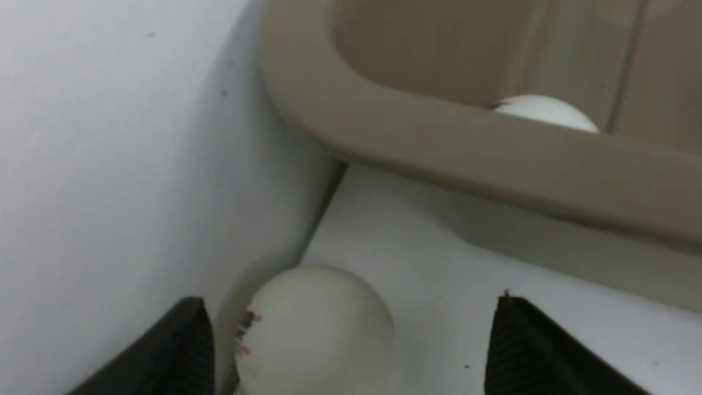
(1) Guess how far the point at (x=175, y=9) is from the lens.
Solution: 11.7 cm.
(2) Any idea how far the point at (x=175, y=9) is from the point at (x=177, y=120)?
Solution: 2.1 cm.
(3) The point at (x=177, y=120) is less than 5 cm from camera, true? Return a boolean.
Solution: False
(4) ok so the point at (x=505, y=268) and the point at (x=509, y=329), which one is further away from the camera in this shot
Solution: The point at (x=505, y=268).
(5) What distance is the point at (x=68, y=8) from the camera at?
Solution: 9.5 cm.
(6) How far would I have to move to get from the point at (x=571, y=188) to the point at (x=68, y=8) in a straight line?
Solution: 7.9 cm.
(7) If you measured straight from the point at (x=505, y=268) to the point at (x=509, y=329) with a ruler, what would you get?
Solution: 8.7 cm.
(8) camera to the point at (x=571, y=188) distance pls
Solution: 9.3 cm.
